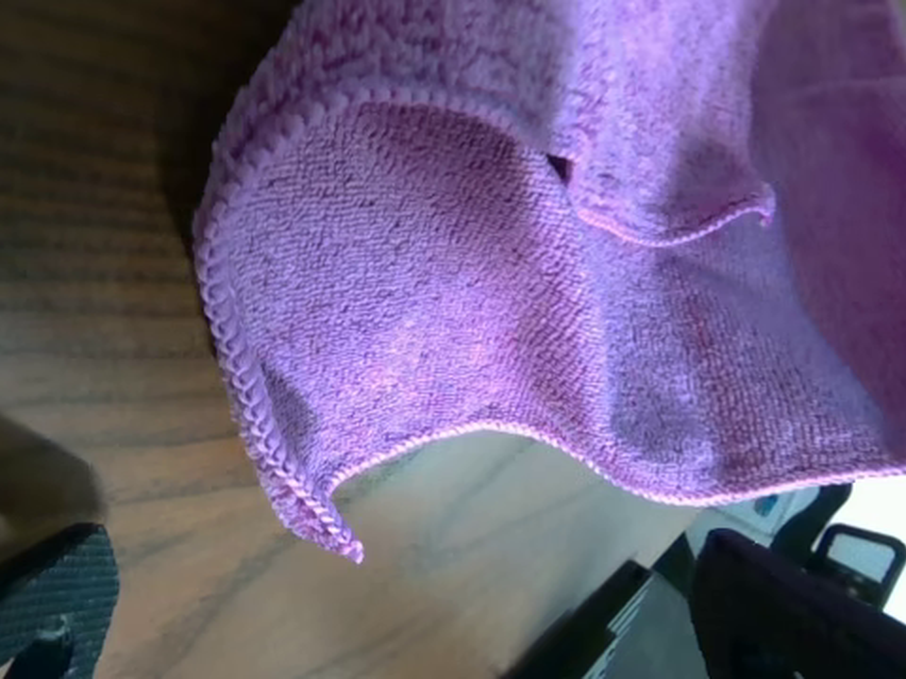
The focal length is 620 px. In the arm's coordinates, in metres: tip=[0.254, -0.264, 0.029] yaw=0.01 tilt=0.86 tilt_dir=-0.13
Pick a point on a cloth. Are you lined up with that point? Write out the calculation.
Cloth: at (563, 246)
Spot straight below the gripper: (259, 459)
Error right in the picture ≈ 0.071 m
Error up in the picture ≈ 0.025 m
Picture right, in the arm's axes = (cos(yaw), sin(yaw)) = (cos(0.01), sin(0.01)) = (1.000, 0.010)
Picture up, in the arm's axes = (-sin(yaw), cos(yaw)) = (-0.010, 1.000)
Move = error right × picture right + error up × picture up = 0.071 × (1.000, 0.010) + 0.025 × (-0.010, 1.000) = (0.071, 0.026) m
Goal = tip + move = (0.254, -0.264) + (0.071, 0.026) = (0.325, -0.238) m
Length of the move = √(0.071² + 0.026²) = 0.076 m
Lined up (within 0.02 m)? 0.076 ≥ 0.02, so no
